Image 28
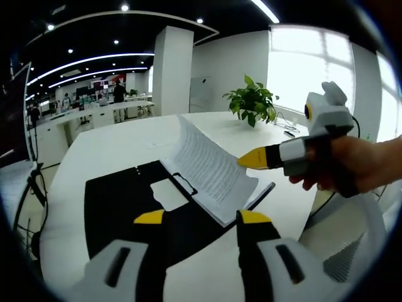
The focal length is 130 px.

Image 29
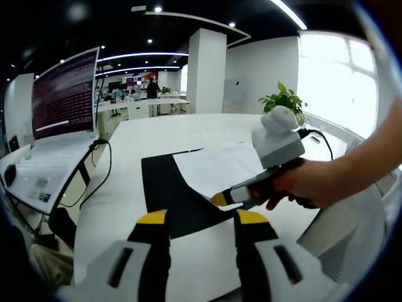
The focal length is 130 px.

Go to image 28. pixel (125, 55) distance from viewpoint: 332.6 cm.
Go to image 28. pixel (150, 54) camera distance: 380.7 cm.
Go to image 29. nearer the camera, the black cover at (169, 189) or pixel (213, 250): Pixel (213, 250).
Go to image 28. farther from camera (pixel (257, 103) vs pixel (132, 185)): Pixel (257, 103).
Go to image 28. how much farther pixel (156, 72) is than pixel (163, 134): 184.5 cm.
